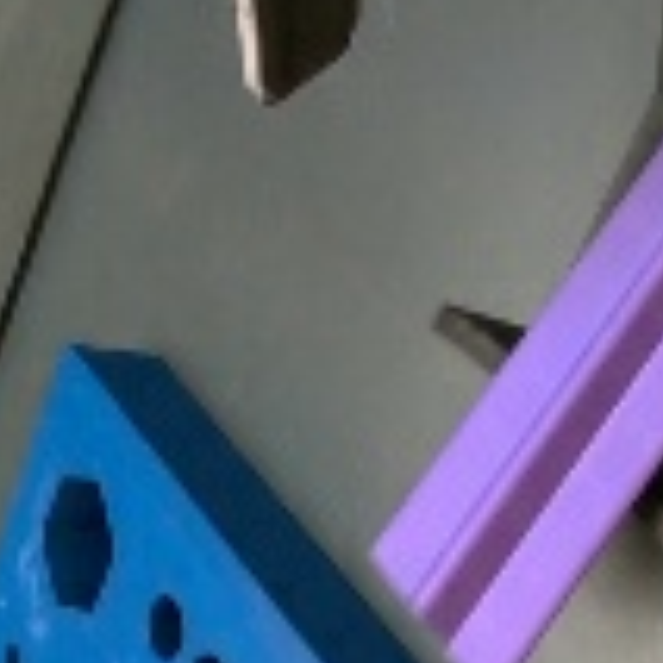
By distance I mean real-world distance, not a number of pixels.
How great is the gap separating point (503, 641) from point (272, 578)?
0.452 feet

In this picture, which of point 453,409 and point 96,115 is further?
point 96,115

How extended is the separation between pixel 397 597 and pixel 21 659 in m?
0.163

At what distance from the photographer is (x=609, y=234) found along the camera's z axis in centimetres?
25.5

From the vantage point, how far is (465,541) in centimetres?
22.6

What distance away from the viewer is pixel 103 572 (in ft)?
1.402

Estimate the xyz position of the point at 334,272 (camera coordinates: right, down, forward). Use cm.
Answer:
(0.2, -1.7, 39.5)

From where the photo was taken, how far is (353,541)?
38.1 cm

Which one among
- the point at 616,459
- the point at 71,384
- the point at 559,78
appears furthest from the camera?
the point at 71,384

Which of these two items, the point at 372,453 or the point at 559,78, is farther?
the point at 372,453

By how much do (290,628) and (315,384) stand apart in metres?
0.087

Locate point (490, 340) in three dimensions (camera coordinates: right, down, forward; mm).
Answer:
(46, 2, 280)

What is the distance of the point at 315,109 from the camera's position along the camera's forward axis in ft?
1.335

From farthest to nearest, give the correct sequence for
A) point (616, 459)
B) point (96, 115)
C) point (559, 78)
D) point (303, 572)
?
point (96, 115) → point (303, 572) → point (559, 78) → point (616, 459)

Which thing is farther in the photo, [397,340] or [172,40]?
[172,40]

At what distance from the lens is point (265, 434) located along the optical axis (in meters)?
0.410

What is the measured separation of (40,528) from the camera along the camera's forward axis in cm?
41.2

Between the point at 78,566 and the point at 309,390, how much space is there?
0.377 ft

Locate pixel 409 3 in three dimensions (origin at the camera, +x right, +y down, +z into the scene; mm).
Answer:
(31, -94, 383)

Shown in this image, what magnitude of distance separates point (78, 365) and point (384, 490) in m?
0.130

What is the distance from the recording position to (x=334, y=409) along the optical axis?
39.0cm

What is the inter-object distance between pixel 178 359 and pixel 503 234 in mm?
161

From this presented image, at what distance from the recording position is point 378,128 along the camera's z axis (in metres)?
0.387
